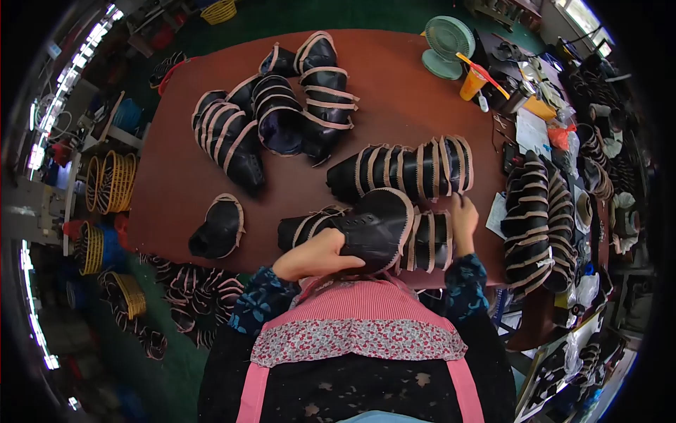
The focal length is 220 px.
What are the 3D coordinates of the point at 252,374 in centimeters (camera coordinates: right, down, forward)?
(-9.2, 17.9, 19.3)

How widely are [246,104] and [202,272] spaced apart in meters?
1.079

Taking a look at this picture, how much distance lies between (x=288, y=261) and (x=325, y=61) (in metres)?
0.729

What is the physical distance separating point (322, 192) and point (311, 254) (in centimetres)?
40.5

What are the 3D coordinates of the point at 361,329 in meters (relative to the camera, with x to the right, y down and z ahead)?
(0.037, 0.137, 0.244)

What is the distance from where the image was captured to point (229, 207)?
0.702 m

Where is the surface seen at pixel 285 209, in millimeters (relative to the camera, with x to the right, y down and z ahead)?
(-154, -35, 708)

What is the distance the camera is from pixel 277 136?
2.383 ft

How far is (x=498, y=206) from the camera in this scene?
63.7cm

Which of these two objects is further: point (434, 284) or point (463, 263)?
point (434, 284)

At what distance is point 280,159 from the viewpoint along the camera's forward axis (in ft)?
2.409

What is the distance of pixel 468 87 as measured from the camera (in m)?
0.628

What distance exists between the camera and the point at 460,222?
1.529ft

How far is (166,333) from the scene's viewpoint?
141.7 centimetres

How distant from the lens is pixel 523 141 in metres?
0.619

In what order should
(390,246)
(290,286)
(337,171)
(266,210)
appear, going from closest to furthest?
(290,286) < (390,246) < (337,171) < (266,210)

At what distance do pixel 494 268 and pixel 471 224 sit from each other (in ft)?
1.162

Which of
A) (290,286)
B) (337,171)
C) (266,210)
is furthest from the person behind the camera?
(266,210)

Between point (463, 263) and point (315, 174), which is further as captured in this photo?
point (315, 174)

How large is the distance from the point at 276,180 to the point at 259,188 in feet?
0.208

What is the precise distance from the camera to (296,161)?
0.732 m

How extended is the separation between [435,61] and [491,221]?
0.733 m
